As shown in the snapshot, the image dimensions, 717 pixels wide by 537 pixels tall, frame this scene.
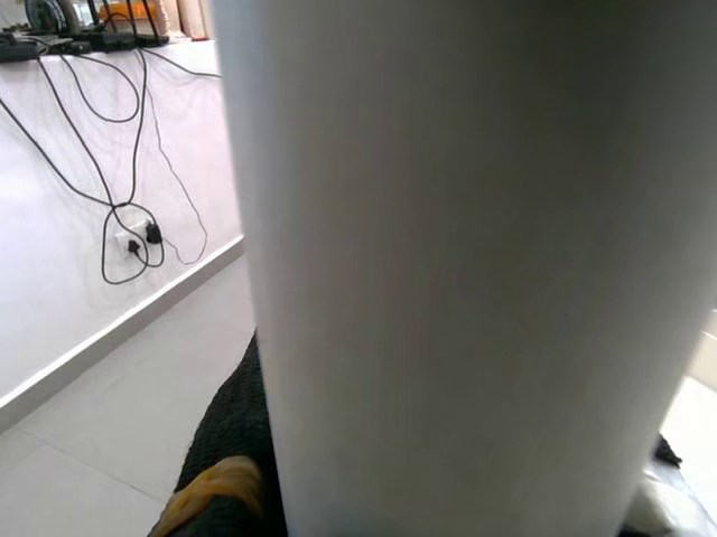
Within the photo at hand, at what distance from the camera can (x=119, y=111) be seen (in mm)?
1152

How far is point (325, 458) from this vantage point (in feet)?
0.201

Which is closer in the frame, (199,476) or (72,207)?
(199,476)

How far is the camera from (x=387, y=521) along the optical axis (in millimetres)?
63

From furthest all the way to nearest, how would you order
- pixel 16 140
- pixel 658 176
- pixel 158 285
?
pixel 158 285
pixel 16 140
pixel 658 176

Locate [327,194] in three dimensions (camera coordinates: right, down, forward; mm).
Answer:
(-4, -7, 47)

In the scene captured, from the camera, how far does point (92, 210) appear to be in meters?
1.148

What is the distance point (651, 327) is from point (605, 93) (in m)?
0.026

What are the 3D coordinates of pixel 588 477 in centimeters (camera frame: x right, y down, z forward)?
(2.9, 2.7, 5.9)

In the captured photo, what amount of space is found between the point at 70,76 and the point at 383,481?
1.264 meters

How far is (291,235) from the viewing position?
2.00 inches

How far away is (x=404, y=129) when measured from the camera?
0.044 metres

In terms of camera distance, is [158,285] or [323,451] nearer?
[323,451]

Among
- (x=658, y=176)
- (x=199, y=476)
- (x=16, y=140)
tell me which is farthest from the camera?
(x=16, y=140)

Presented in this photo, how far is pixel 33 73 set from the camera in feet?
3.156

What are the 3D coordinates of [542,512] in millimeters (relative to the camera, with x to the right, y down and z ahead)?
(24, 33, 61)

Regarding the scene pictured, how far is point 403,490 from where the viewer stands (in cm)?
6.0

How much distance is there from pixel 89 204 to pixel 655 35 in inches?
51.80

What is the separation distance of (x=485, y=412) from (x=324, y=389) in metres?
0.020

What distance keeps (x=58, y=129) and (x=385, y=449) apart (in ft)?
4.079

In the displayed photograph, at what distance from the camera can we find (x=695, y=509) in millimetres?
63

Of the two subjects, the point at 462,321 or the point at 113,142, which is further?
the point at 113,142

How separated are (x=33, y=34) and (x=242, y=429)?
1296mm
